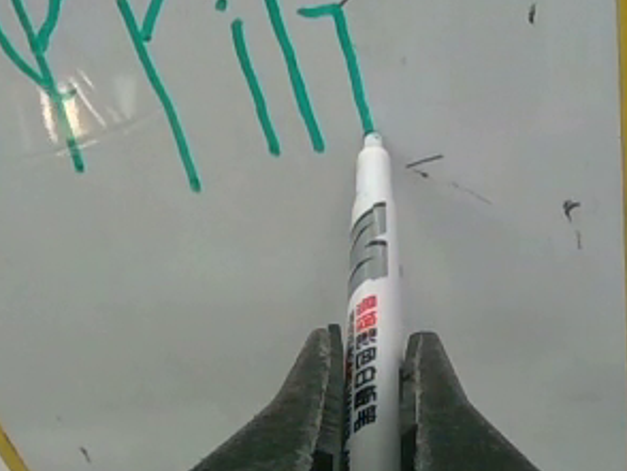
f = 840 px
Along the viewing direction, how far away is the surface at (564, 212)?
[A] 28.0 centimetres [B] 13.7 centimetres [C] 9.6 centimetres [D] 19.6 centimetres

D

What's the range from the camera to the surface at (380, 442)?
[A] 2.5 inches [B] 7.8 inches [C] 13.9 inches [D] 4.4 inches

D

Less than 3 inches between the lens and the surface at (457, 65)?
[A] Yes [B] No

B

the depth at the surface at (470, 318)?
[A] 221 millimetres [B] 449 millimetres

A

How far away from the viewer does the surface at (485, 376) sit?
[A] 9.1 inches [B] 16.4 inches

A

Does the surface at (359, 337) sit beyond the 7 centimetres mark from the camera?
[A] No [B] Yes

B

